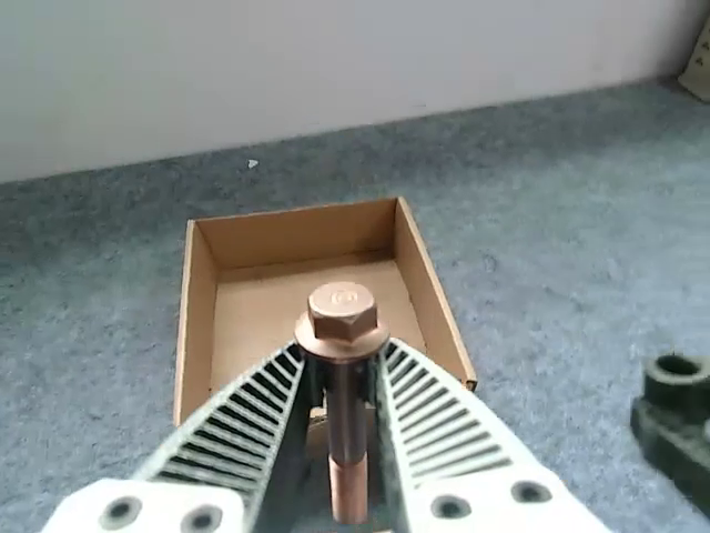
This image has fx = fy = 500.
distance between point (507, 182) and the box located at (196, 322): 30.0 cm
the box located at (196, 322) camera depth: 30.3 cm
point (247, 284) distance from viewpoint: 36.7 cm
